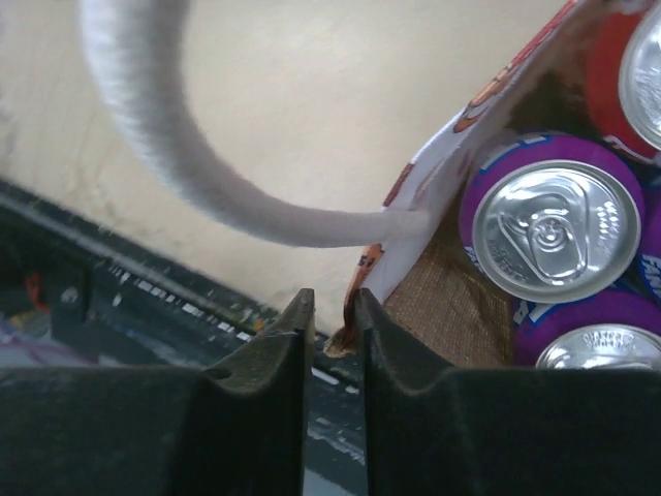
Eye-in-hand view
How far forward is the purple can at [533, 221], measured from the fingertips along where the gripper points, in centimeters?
Around 3.8 centimeters to go.
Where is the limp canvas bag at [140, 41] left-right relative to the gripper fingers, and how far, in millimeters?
It comes to 26 millimeters to the left.
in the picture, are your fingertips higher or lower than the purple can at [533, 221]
The fingertips are lower in the picture.
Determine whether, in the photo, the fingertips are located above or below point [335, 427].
The fingertips appear above point [335, 427] in the photo.
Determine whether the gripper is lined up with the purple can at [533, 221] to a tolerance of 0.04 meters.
no
